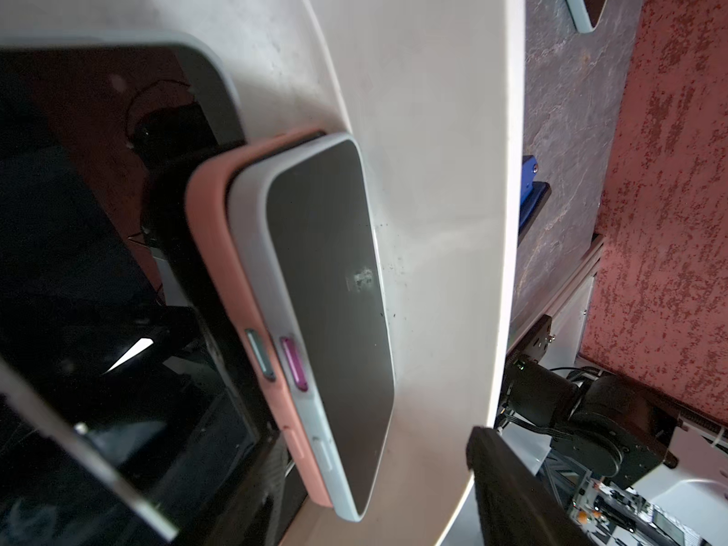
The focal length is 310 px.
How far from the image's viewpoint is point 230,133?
0.092 meters

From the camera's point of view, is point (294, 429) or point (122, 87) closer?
point (122, 87)

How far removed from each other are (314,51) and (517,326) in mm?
359

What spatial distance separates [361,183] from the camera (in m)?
0.136

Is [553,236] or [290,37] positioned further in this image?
[553,236]

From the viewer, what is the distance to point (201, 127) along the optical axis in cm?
8.5

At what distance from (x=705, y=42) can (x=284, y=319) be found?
1.832 ft

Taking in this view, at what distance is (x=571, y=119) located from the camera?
293mm

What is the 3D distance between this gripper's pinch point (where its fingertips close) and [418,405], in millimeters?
97

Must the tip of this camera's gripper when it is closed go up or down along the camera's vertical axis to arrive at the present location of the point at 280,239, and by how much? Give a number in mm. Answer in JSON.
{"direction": "up", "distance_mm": 58}

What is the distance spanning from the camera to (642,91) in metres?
0.394

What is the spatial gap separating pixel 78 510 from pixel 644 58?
62.8 centimetres

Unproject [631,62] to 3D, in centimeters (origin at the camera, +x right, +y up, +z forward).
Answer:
(36.1, 26.5, 39.0)

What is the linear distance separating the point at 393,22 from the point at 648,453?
35.6cm

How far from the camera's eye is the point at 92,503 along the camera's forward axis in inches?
3.74

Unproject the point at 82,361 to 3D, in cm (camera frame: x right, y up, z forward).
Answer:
(-6.4, -1.9, 7.3)

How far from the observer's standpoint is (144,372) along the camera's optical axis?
0.085 metres

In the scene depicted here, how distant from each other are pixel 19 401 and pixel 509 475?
10.7 centimetres

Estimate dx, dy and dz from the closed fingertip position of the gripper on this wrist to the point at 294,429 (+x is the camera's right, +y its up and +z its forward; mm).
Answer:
(-30, -4, 19)

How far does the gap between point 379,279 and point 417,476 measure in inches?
4.33

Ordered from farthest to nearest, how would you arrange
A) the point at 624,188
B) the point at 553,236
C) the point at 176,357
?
the point at 624,188, the point at 553,236, the point at 176,357

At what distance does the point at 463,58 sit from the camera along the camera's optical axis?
0.085m

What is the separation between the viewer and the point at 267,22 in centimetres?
10.8

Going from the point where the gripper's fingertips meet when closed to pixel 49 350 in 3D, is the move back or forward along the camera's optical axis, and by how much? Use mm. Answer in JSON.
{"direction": "back", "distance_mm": 27}

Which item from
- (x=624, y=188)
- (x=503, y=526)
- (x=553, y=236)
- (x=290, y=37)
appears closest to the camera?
(x=503, y=526)

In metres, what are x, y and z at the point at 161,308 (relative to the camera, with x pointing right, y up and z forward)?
(-0.054, -0.009, 0.085)

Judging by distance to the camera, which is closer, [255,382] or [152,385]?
[152,385]
